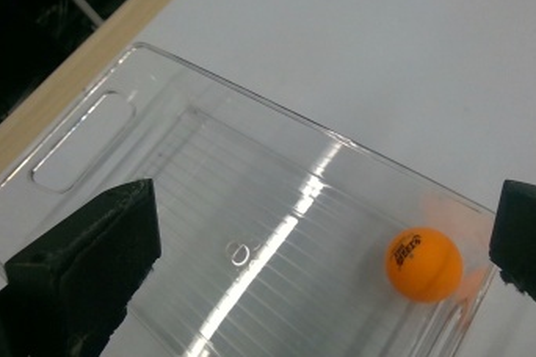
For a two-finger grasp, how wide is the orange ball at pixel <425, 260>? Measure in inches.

1.5

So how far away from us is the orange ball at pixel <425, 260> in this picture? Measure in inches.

6.8

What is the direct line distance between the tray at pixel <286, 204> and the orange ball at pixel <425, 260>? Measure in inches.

4.3

